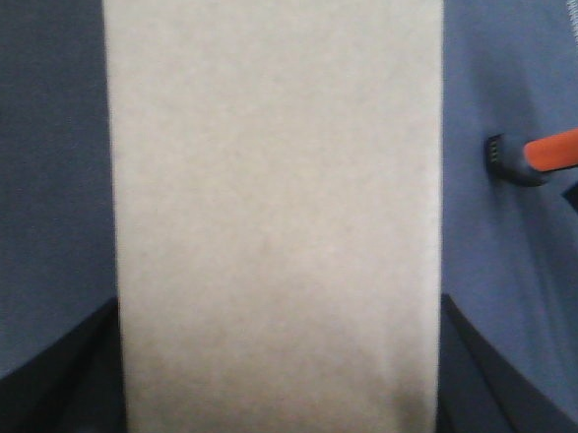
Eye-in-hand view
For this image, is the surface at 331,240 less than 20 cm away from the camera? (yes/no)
yes
